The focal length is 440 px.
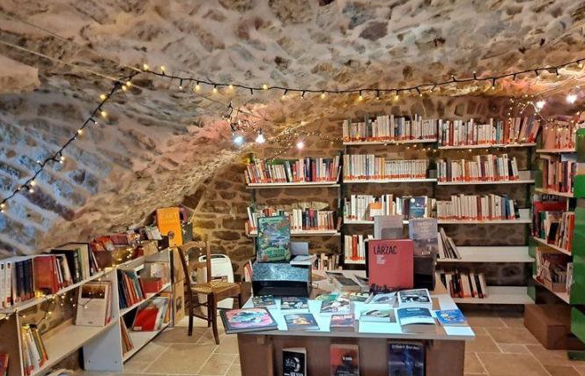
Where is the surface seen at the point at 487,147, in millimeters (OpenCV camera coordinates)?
(2215, -460, 5060)

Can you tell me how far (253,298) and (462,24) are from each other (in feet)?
7.04

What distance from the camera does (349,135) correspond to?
5.16 m

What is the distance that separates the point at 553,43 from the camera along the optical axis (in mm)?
3144

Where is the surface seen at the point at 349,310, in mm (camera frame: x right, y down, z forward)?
(333, 719, 2614)

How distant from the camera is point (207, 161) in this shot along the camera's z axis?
14.5 feet

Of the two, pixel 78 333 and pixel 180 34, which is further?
pixel 78 333

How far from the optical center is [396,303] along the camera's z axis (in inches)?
106

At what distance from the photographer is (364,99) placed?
4.47 metres

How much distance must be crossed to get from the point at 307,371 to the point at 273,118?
230cm

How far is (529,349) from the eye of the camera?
416 centimetres

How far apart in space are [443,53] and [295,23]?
131cm

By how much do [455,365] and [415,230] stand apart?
3.04ft

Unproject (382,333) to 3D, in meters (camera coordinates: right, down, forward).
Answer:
(0.47, 0.76, 2.32)

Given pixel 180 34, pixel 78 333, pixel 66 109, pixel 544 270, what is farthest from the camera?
pixel 544 270

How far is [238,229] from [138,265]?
4.65ft

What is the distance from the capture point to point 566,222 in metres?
4.16

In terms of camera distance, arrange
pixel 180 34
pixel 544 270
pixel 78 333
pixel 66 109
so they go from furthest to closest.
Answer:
pixel 544 270 → pixel 78 333 → pixel 66 109 → pixel 180 34

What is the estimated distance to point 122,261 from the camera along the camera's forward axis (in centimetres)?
416

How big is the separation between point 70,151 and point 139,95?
769 millimetres

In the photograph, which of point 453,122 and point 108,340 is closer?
point 108,340

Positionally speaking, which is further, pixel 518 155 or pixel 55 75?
pixel 518 155

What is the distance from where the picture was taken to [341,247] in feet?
17.8
